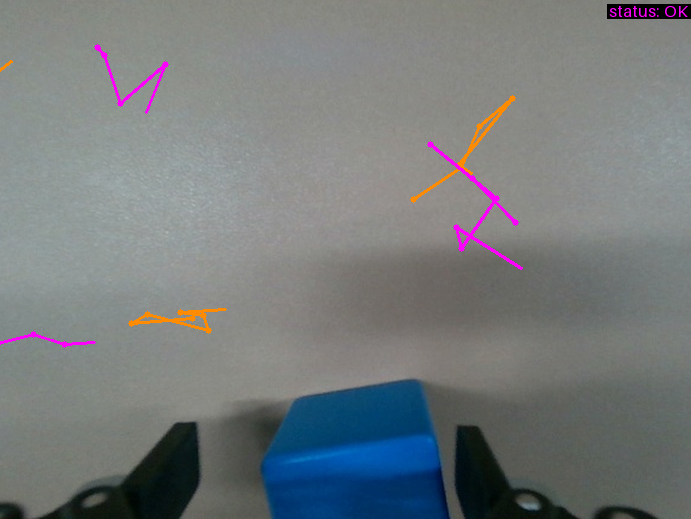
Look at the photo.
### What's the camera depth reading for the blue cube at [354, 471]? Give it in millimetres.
124 millimetres.

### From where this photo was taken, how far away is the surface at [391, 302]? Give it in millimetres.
170 millimetres.

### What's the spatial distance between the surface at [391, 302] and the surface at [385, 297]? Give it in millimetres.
3 millimetres.

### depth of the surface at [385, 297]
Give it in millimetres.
170 millimetres.

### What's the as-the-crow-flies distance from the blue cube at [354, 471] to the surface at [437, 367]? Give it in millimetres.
58 millimetres.

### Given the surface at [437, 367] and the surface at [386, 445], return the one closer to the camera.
The surface at [386, 445].

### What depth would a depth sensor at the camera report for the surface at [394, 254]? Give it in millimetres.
169 millimetres.

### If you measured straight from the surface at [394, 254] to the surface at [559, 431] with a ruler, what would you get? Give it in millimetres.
91 millimetres.

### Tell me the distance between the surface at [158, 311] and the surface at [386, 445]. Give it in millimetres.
101 millimetres.

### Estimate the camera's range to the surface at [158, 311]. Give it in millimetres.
176 millimetres.

